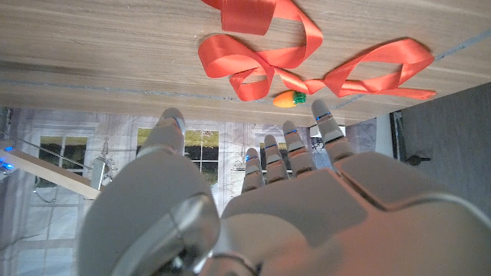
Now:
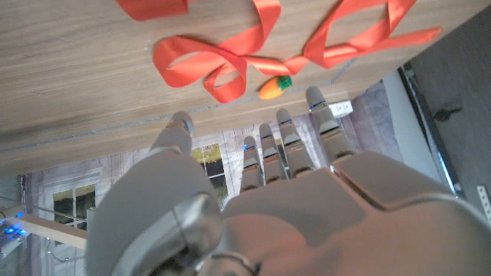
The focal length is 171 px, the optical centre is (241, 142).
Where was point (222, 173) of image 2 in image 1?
[216, 160]
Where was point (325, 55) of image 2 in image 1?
[343, 86]
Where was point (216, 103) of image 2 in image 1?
[233, 97]
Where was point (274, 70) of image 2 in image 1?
[295, 86]
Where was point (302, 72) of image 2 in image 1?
[317, 93]
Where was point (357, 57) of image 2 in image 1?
[364, 95]
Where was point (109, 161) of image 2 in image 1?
[107, 119]
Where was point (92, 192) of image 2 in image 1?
[83, 145]
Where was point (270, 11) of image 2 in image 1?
[314, 40]
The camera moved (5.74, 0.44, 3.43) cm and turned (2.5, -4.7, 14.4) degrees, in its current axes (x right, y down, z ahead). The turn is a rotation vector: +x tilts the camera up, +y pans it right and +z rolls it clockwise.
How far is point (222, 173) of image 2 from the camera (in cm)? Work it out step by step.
In image 1: (216, 160)
Lens distortion: small
Corrected for the turn = (216, 160) rotated by (-2.5, 4.7, -14.4) degrees = (236, 171)
Shift in x = 236 − 222 = 14 px
Pixels from centre = 236 − 241 = -5 px
Depth = (focal length × move right − pixels from centre × move ahead) / shift = (171 × 5.74 − (-5) × 3.43) / 14 = (981.54 − (-17.15)) / 14 = 998.69 / 14 = 71.3 cm
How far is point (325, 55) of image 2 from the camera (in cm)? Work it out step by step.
In image 1: (343, 86)
Lens distortion: small, but non-square pixels can throw off triangulation
Depth ≈ 36.1 cm
